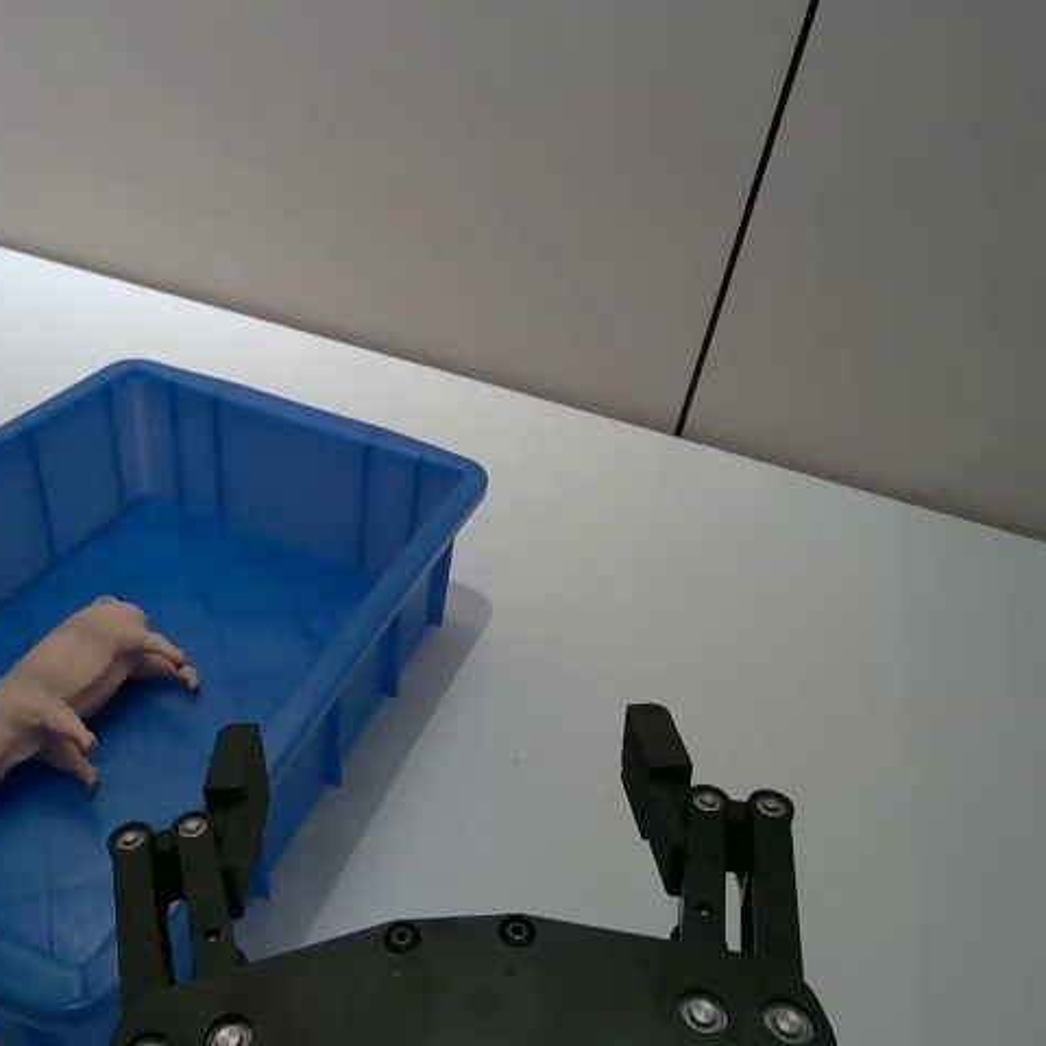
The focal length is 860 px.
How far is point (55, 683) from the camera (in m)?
0.286
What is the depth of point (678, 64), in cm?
44.1
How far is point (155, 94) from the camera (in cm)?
55.8
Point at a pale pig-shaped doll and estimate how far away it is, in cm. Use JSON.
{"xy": [33, 713], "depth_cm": 27.6}
